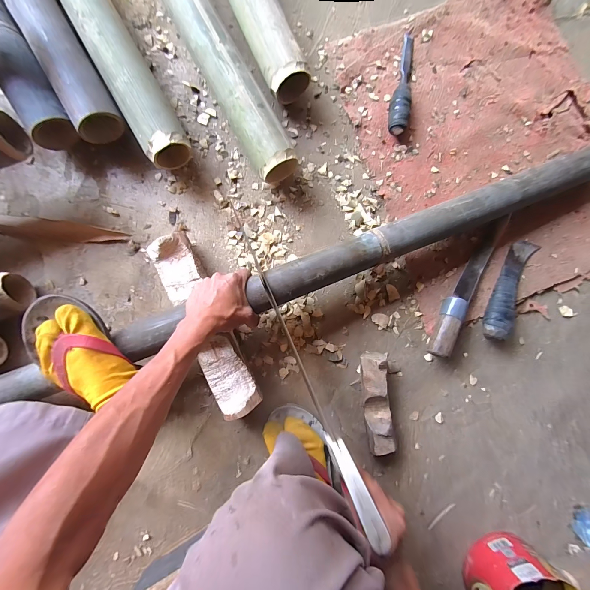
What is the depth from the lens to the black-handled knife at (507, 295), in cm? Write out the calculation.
Edge pixels: (524, 240), (493, 339)
Actual span parallel to the image plane ≈ 19.0 cm
Span in pixels = sqrt((524 - 493)^2 + (339 - 240)^2) = 104 px
Focal length ≈ 290 px
Distance = focal length * actual span / span in pixels = 290 * 19.0 / 104 = 53.0 cm
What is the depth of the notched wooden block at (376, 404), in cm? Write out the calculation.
Edge pixels: (371, 352), (383, 456)
Actual span parallel to the image plane ≈ 18.4 cm
Span in pixels = sqrt((383 - 371)^2 + (456 - 352)^2) = 105 px
Distance = focal length * actual span / span in pixels = 290 * 18.4 / 105 = 50.8 cm
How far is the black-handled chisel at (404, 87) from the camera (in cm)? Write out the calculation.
Edge pixels: (411, 34), (396, 136)
Actual span parallel to the image plane ≈ 18.7 cm
Span in pixels = sqrt((411 - 396)^2 + (136 - 34)^2) = 103 px
Distance = focal length * actual span / span in pixels = 290 * 18.7 / 103 = 52.7 cm
